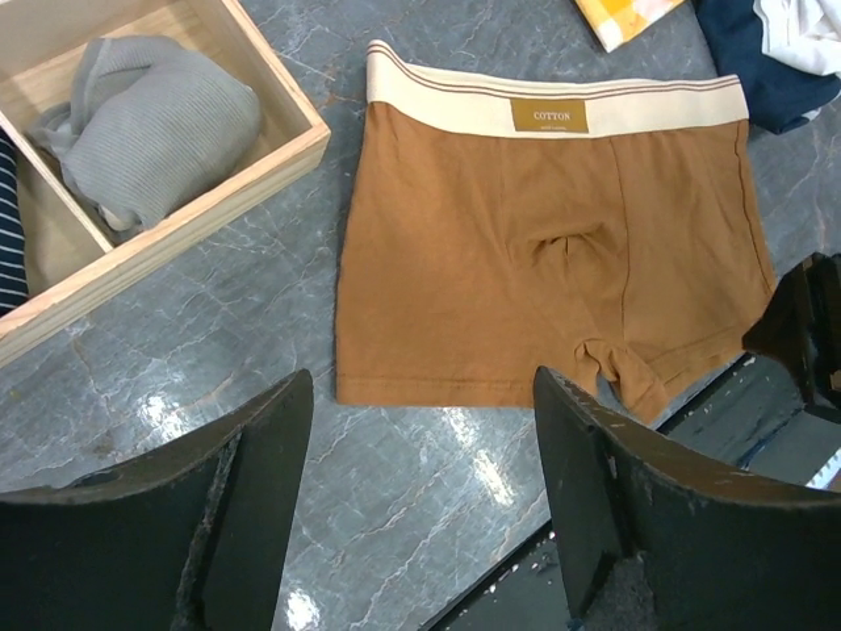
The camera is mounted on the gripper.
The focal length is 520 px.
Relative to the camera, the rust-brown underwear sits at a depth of 34.5 cm.
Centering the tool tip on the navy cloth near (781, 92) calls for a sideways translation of 27.9 cm right.
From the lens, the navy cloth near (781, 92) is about 39.8 cm away.
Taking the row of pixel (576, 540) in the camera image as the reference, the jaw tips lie above it.
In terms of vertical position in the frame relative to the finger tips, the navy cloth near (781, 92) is further up.
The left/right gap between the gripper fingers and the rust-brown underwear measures 9.4 cm right.
